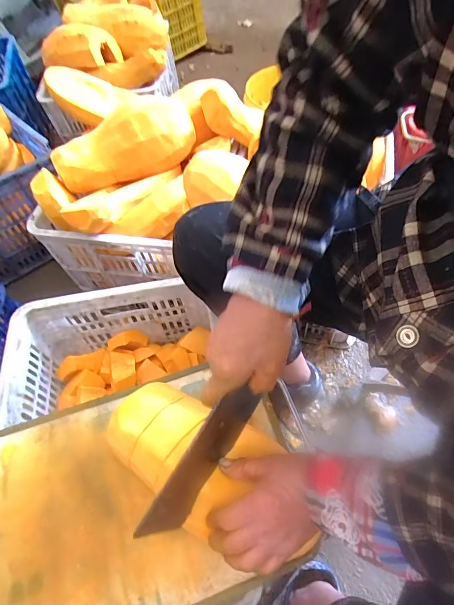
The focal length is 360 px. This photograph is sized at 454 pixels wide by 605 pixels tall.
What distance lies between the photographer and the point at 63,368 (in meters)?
0.754

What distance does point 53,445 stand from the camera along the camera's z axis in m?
0.521

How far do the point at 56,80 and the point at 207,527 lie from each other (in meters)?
0.987

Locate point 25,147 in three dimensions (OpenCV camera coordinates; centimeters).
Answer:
(-57.5, -44.8, 116.7)

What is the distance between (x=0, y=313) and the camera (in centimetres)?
88.5

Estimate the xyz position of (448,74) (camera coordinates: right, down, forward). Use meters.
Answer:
(0.114, -0.115, 0.176)

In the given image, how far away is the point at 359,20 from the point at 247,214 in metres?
0.153

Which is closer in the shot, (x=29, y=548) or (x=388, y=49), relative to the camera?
(x=388, y=49)

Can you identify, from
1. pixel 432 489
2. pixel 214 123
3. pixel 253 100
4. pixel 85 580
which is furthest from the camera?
pixel 253 100

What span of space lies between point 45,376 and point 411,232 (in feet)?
2.307

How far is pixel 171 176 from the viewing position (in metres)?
0.851

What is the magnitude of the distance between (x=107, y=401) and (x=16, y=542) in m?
0.194

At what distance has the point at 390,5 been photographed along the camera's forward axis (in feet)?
0.650

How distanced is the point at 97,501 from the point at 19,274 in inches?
34.01

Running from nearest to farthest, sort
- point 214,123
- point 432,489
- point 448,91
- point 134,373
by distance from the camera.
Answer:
point 448,91 < point 432,489 < point 134,373 < point 214,123

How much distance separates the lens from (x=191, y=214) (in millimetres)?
495

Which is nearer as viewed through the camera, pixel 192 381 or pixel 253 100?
pixel 192 381

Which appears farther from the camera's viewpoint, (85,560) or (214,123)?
(214,123)

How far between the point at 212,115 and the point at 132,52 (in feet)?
1.767

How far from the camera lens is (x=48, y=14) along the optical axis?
2.015m

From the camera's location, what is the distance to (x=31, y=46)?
81.80 inches

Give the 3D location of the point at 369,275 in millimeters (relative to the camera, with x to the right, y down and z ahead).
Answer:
(124, -22, 295)

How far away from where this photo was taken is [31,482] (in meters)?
0.496
